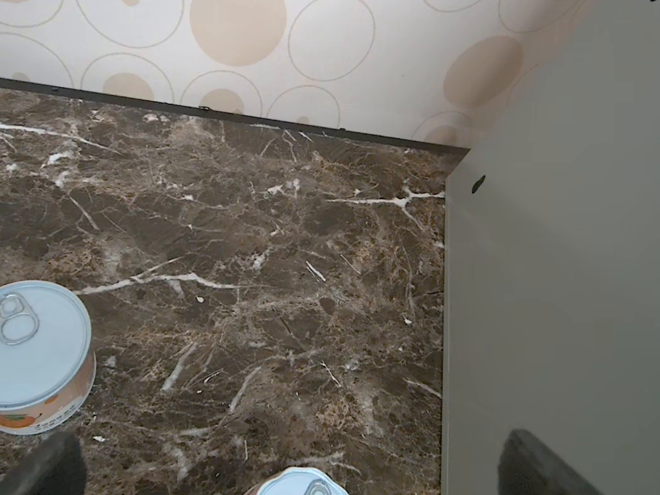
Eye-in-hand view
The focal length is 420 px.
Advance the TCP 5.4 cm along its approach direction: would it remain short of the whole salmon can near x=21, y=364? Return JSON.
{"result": true}

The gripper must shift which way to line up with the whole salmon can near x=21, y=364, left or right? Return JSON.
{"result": "left"}

